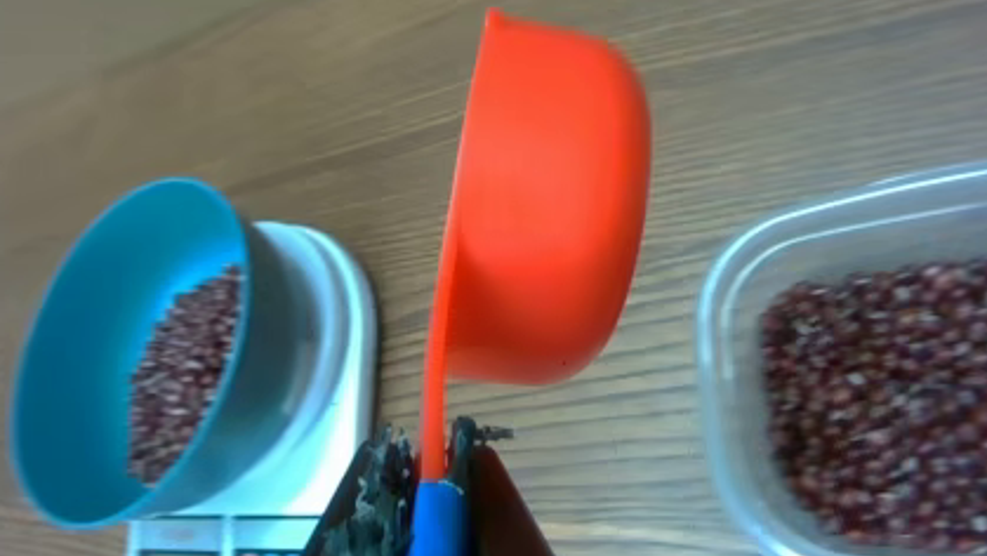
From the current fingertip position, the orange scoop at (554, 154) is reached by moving 0.6 in to the right, 1.3 in up and 1.1 in forward.
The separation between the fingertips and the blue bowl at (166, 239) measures 14.5 in.
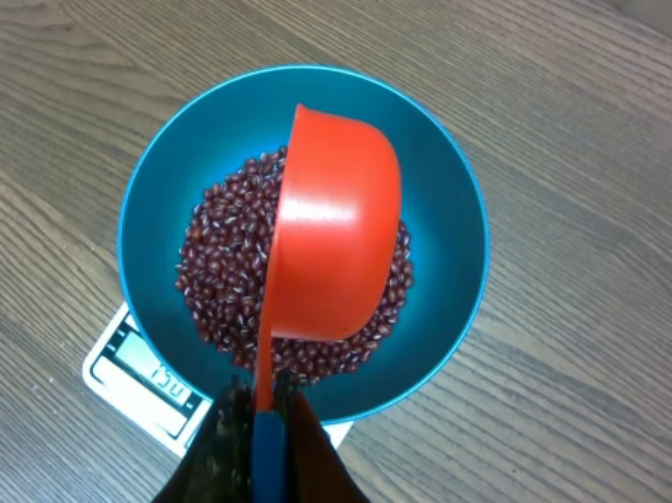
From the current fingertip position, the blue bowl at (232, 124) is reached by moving 1.0 in to the left, 0.9 in up and 7.2 in forward.
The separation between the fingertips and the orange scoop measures 1.6 in.
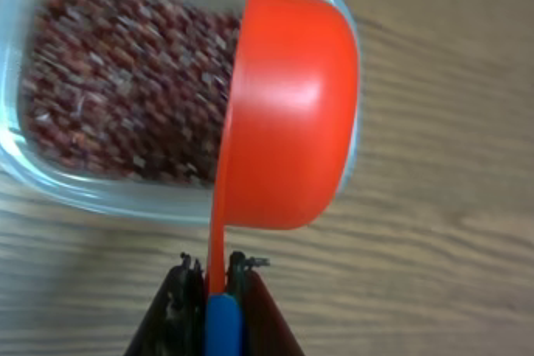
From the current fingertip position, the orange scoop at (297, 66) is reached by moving 0.6 in to the right, 1.4 in up and 1.2 in forward.
